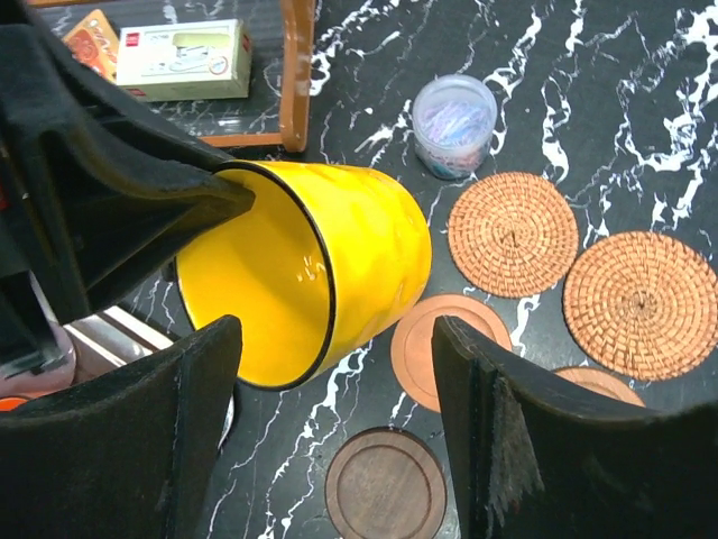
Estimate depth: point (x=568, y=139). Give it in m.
Its depth is about 0.350 m.

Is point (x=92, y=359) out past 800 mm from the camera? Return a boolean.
false

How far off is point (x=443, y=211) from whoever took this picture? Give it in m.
Estimated at 0.357 m.

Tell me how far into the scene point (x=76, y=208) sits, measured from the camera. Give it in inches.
About 4.9 in from the camera.

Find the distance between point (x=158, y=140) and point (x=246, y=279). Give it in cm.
Estimated: 8.5 cm.

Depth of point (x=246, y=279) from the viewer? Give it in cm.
Roughly 21.1 cm from the viewpoint.

